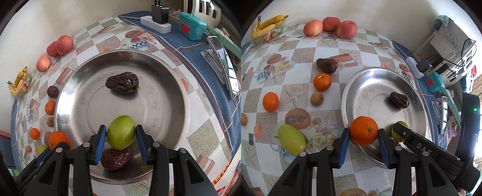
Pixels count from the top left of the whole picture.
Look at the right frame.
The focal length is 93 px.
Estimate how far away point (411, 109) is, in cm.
24.4
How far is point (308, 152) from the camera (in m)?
0.119
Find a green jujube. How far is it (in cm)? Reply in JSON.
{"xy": [291, 139], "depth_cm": 9.2}
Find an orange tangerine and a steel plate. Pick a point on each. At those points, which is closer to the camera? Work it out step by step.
Orange tangerine: pixel (363, 130), depth ≈ 10.5 cm
Steel plate: pixel (361, 84), depth ≈ 19.9 cm
Comparison: 10.5 < 19.9
Closer to the camera: orange tangerine
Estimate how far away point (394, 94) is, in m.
0.215
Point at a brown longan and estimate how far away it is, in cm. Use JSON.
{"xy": [317, 98], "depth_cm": 14.1}
